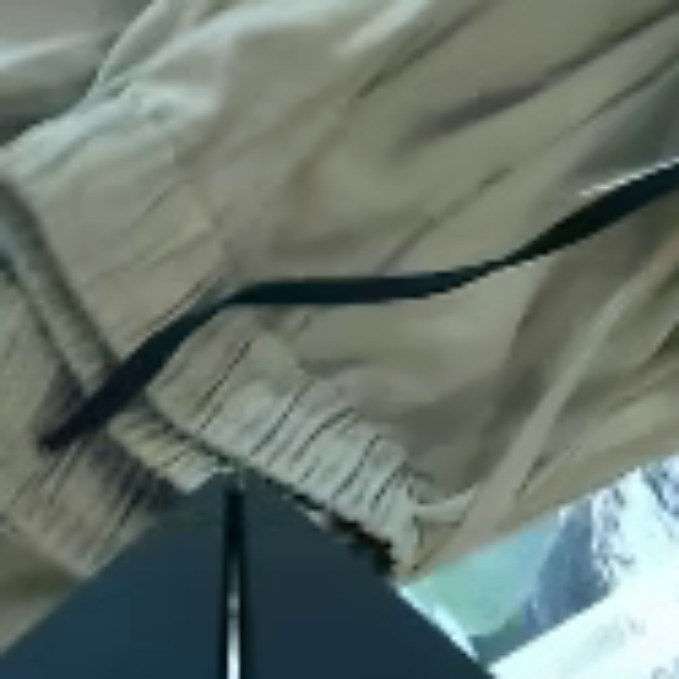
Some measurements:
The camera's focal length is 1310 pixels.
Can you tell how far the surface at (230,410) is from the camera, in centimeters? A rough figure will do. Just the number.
37
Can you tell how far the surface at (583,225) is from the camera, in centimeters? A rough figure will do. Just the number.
43
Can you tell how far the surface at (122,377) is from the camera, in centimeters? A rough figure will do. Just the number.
36
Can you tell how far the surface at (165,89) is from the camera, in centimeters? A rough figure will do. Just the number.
38
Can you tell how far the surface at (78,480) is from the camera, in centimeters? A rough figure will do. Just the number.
37
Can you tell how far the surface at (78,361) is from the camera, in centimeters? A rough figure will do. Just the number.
36
